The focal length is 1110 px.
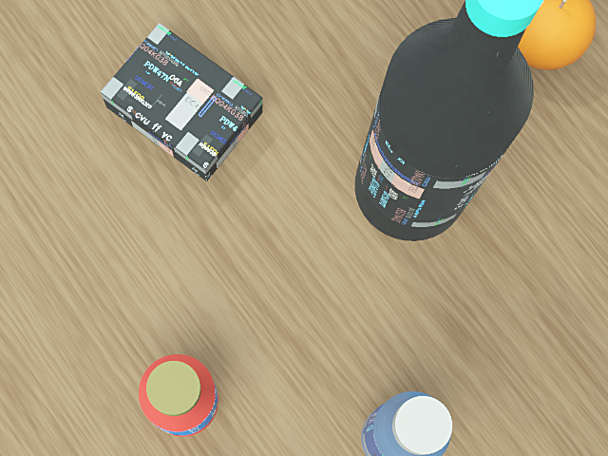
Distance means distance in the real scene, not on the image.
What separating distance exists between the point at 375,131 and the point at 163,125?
0.165 m

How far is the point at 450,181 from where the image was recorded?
1.973 ft

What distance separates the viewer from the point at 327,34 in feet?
2.535

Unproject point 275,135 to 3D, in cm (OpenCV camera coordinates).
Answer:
(-1.9, -6.3, 75.4)

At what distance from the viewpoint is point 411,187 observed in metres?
0.626

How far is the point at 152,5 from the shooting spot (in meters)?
0.773

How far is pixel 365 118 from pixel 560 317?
18.6 centimetres

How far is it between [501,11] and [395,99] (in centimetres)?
11.3

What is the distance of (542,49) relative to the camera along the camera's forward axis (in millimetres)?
731

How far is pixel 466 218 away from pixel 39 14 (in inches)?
12.82

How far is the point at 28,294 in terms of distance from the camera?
72.1 centimetres

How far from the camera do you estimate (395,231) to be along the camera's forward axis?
723 millimetres

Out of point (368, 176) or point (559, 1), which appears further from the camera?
point (559, 1)

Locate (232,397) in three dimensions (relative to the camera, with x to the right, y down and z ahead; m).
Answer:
(-0.046, 0.109, 0.711)

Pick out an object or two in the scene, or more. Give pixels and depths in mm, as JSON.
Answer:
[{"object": "box", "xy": [182, 102], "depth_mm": 723}, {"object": "bottle", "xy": [408, 427], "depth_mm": 583}]

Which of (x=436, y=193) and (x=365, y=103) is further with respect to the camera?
(x=365, y=103)

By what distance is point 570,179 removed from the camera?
2.477 feet

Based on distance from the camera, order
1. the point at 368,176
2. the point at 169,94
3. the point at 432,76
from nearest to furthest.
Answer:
the point at 432,76 < the point at 368,176 < the point at 169,94
